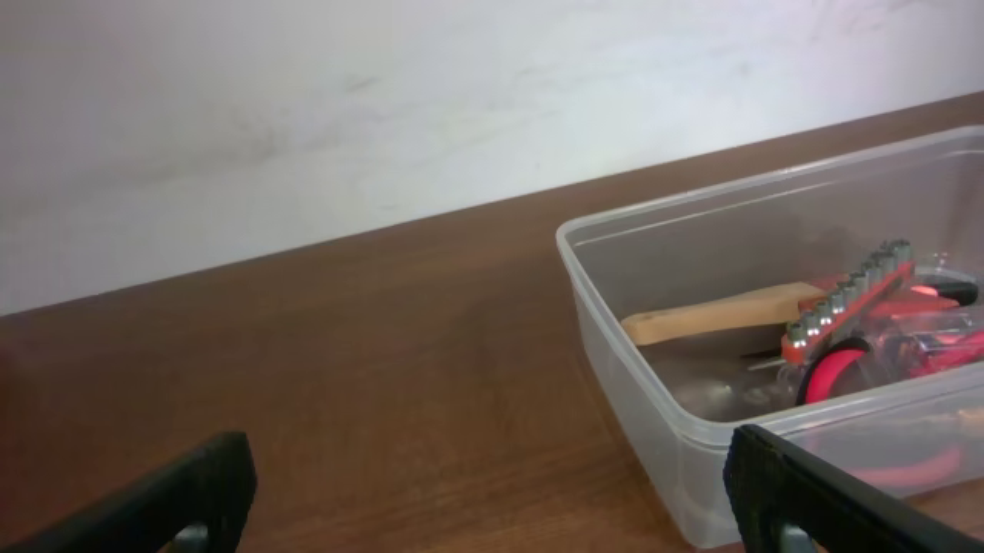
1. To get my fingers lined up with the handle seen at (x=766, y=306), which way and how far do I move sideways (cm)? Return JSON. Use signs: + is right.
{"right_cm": 18.1}
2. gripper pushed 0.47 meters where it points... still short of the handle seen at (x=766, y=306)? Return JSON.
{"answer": false}
